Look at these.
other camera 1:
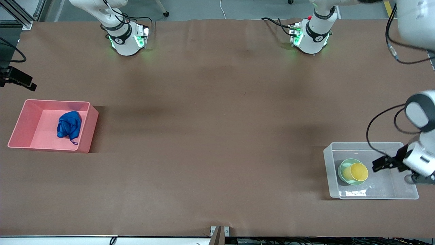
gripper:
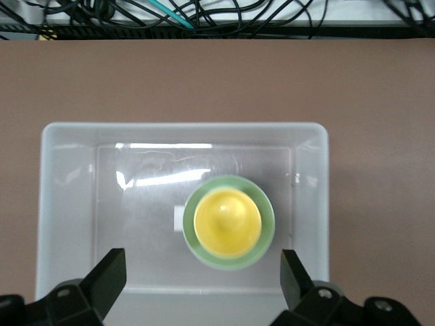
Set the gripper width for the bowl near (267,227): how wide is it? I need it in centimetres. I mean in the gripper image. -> roughly 11.7cm
